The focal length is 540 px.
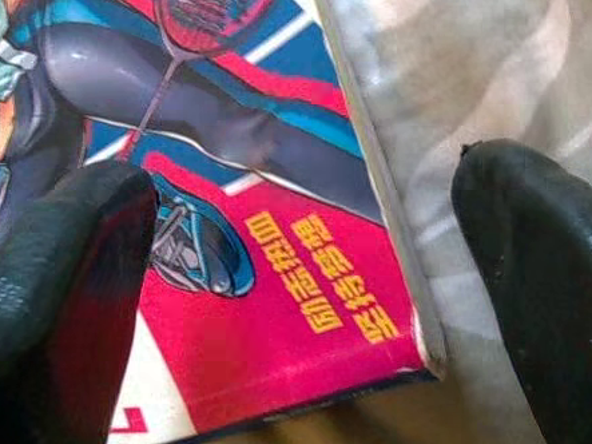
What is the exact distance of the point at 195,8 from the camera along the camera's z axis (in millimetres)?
132

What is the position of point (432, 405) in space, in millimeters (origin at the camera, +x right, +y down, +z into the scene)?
(25, 34, 96)

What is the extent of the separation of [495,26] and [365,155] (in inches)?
1.43

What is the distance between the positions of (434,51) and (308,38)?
1.04 inches

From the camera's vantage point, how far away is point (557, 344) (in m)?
0.069

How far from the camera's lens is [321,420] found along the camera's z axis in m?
0.102

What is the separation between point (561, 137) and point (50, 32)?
0.136 m

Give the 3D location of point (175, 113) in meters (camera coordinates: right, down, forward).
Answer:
(-0.028, -0.025, 0.127)

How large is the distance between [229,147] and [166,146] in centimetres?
1.8

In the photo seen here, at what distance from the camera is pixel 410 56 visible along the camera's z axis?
11.2cm

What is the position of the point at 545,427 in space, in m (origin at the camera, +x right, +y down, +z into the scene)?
(0.036, 0.029, 0.074)

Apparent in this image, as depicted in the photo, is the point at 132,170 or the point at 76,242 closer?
the point at 76,242

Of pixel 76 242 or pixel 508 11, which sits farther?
pixel 508 11

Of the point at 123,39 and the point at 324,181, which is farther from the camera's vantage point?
the point at 123,39

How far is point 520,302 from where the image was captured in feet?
0.262

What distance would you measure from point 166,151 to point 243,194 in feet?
0.083

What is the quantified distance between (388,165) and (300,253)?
26 mm

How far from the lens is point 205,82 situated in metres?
0.125

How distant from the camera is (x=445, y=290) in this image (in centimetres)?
9.9

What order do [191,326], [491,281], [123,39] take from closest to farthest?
[491,281] < [191,326] < [123,39]

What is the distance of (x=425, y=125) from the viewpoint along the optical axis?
0.353 feet

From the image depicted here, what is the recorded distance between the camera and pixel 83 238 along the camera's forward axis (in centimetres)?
6.5

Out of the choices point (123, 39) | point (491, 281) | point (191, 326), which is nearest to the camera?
point (491, 281)
